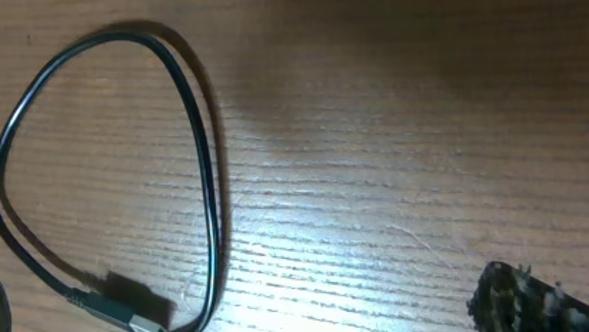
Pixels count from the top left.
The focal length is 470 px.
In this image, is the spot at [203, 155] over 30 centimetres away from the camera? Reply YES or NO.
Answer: NO
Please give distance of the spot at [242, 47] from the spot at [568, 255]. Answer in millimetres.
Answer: They're about 123 millimetres apart.
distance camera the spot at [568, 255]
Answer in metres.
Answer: The spot at [568, 255] sits about 0.156 metres away.
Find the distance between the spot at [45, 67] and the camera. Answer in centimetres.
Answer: I'd say 17.1 centimetres.
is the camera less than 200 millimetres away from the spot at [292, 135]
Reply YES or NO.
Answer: YES
